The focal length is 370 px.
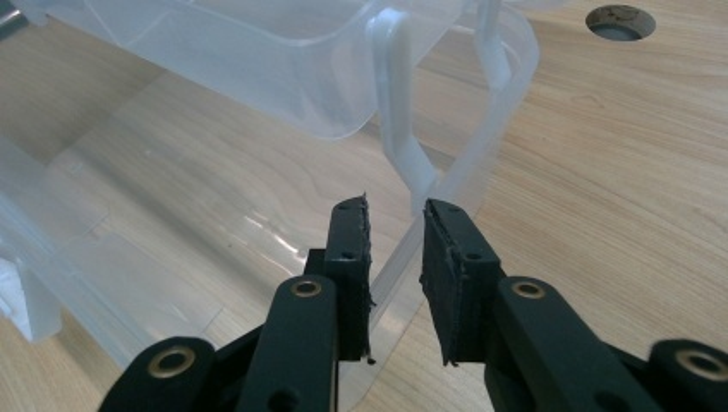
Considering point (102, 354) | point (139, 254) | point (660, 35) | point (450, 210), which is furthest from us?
point (660, 35)

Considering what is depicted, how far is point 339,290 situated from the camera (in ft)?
0.252

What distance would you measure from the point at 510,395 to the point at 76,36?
53.1 cm

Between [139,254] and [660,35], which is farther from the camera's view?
[660,35]

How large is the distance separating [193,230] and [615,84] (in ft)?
1.028

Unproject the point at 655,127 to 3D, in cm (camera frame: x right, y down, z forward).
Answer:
(19.2, -5.1, 24.3)

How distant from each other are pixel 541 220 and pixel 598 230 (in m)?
0.030

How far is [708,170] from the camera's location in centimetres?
22.1

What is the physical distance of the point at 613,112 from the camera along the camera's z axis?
254 millimetres

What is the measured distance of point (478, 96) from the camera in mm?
279

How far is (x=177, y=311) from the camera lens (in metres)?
0.216

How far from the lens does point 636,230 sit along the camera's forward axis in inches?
8.15

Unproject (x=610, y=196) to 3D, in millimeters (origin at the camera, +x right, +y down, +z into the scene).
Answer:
(147, -5, 220)

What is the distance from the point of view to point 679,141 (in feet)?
0.771

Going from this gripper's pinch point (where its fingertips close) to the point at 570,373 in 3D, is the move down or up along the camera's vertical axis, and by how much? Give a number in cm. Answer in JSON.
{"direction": "down", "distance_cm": 1.6}

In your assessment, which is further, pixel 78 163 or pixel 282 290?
pixel 78 163

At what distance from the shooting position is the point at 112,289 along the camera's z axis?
0.756 ft

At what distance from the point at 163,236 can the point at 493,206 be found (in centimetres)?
21.3

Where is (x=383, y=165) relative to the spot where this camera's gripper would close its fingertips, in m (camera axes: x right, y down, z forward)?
(0.005, -0.034, 0.142)

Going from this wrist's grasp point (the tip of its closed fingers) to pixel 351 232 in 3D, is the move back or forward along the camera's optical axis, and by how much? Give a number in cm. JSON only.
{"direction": "back", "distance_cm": 2.4}

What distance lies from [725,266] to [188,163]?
336 millimetres

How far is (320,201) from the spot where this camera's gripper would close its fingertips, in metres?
0.138

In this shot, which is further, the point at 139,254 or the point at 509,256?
the point at 139,254

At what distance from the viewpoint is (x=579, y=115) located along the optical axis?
257 mm

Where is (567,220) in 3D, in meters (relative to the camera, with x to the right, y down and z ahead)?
(0.119, 0.009, 0.216)

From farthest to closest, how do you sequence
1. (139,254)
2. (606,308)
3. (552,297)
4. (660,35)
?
(660,35), (139,254), (606,308), (552,297)

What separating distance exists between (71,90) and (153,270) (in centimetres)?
24.2
